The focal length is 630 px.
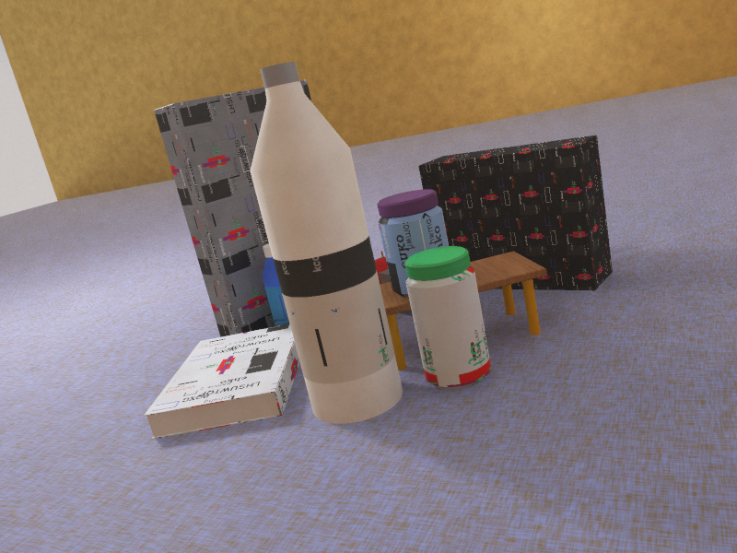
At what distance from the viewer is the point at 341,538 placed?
41.8 centimetres

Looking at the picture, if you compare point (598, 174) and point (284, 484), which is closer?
point (284, 484)

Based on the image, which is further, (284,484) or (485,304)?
(485,304)

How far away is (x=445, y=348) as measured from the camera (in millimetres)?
568

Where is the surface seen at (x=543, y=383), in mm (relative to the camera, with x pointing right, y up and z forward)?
(154, -95, 561)

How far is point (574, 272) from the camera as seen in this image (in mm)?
757

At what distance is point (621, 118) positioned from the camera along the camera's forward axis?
2.41m

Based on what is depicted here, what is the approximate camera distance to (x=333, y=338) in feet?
1.79

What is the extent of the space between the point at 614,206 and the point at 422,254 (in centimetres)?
66.2

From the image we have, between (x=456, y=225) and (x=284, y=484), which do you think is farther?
(x=456, y=225)

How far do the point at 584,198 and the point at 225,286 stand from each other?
0.45m

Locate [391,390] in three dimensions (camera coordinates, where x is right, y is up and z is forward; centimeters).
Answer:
(2.1, -10.4, 57.8)

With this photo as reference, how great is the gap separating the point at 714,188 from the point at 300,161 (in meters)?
0.88

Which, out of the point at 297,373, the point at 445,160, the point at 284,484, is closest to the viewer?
the point at 284,484

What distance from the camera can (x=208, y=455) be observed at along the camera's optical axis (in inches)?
22.22

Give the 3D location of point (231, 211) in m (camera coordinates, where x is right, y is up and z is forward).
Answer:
(-0.174, 0.083, 0.808)

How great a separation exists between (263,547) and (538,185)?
510 millimetres

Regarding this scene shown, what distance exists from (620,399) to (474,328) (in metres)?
0.13

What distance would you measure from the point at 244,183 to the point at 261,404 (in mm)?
325

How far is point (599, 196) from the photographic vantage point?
0.76 meters

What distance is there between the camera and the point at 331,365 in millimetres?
553

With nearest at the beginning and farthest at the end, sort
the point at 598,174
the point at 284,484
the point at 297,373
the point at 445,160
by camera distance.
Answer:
1. the point at 284,484
2. the point at 297,373
3. the point at 598,174
4. the point at 445,160

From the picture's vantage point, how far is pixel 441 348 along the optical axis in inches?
22.42
